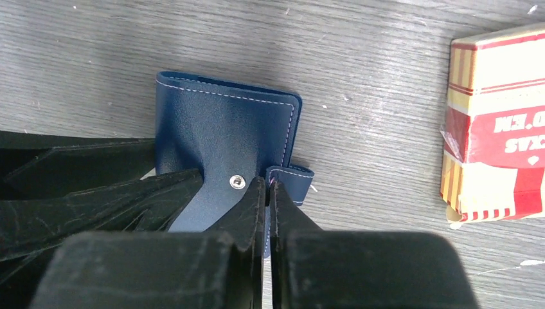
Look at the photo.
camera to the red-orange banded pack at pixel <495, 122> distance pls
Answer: 13 cm
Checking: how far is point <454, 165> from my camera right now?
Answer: 15 cm
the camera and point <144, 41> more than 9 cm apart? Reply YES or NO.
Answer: YES
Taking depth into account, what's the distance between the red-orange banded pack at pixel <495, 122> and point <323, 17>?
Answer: 10 cm
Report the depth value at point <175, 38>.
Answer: 14 cm
